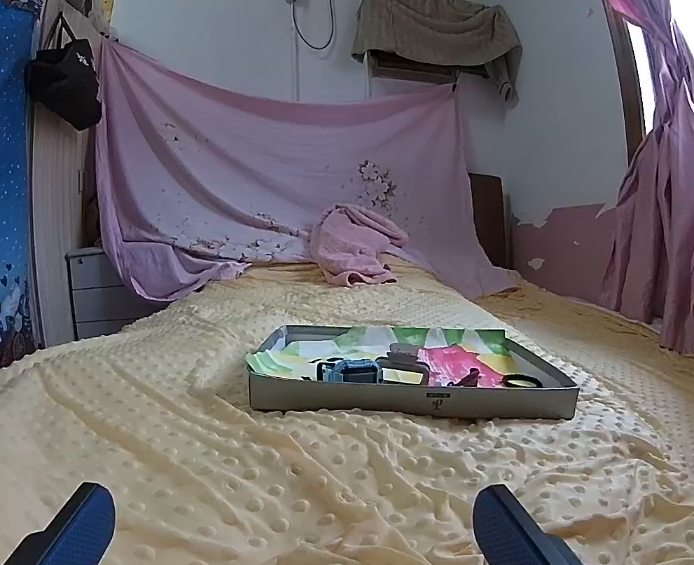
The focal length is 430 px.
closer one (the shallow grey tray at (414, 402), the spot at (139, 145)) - the shallow grey tray at (414, 402)
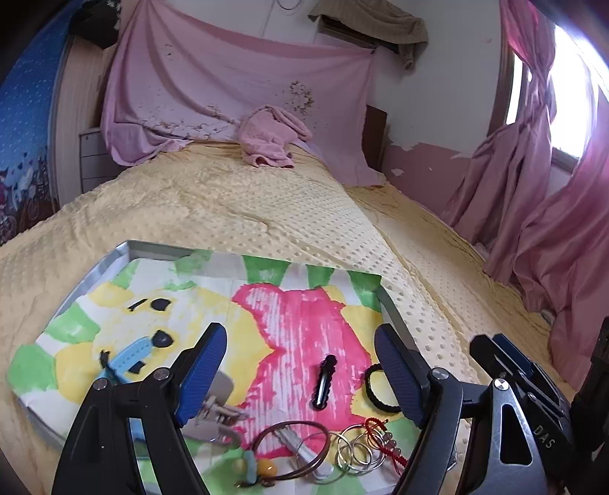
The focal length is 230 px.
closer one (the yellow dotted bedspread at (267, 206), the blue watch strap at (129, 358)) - the blue watch strap
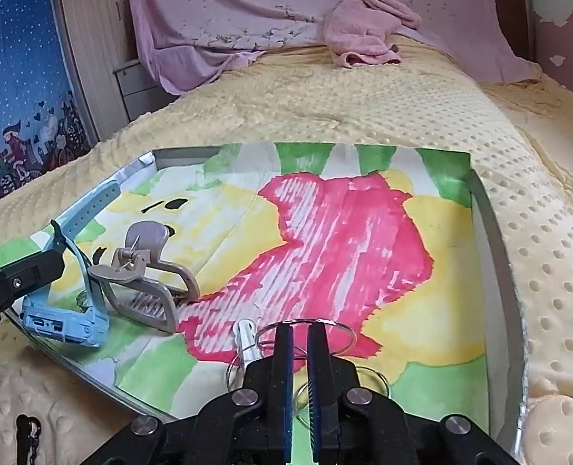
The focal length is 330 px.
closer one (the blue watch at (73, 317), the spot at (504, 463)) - the spot at (504, 463)
